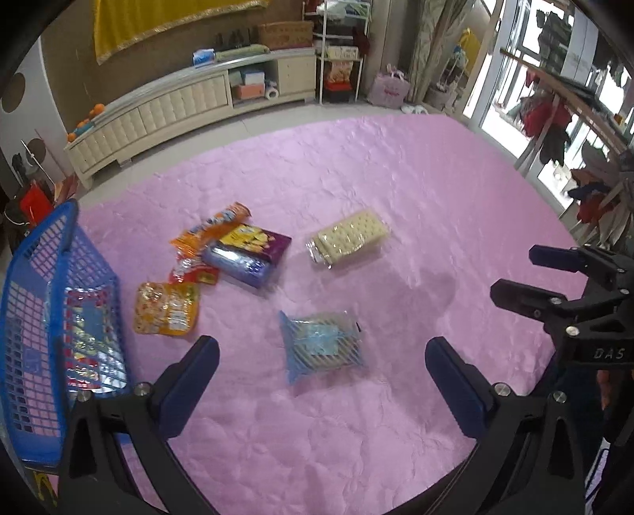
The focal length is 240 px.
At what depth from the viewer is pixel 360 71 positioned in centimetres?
130.7

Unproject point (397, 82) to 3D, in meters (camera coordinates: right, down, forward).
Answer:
(0.547, -1.310, 1.311)

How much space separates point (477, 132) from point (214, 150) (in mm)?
1919

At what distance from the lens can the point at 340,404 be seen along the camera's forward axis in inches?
7.82

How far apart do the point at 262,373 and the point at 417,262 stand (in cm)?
21.6

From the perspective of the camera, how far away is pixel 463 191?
0.359m

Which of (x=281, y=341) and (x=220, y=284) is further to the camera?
(x=220, y=284)

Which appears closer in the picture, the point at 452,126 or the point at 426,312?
the point at 426,312

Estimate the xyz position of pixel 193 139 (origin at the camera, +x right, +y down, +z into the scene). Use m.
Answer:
(-0.781, -0.775, 1.189)

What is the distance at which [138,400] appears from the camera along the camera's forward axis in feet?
0.176

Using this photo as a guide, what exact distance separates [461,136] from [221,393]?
2.317ft

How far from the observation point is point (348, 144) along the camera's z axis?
40.8 centimetres

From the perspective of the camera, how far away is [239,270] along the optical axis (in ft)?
0.803

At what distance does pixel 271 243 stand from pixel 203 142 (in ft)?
4.268

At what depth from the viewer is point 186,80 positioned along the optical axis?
912mm

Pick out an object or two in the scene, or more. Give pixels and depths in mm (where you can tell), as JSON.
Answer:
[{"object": "purple box", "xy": [252, 250], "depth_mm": 252}, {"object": "blue striped snack packet", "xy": [317, 341], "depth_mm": 210}, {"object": "yellow pouch", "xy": [167, 309], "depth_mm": 227}, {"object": "small red packet", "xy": [194, 273], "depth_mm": 251}, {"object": "orange tube pack", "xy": [216, 228], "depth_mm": 260}, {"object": "clear cracker pack", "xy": [349, 236]}]

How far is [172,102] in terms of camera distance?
3.206ft

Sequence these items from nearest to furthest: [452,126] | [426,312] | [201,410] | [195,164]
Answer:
[201,410]
[426,312]
[195,164]
[452,126]
